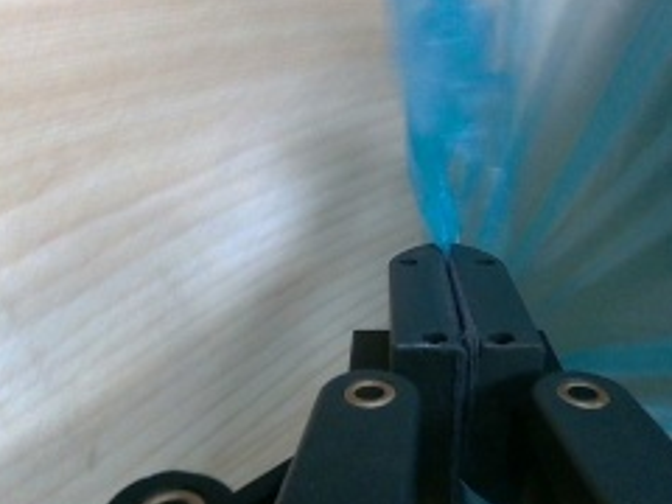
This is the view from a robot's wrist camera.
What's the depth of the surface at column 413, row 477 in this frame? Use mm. 60
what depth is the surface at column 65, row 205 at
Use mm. 170
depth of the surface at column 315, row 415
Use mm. 70
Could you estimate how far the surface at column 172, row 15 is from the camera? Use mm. 217
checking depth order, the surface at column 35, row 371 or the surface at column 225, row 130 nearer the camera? surface at column 35, row 371
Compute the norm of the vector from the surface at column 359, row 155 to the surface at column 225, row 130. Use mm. 46
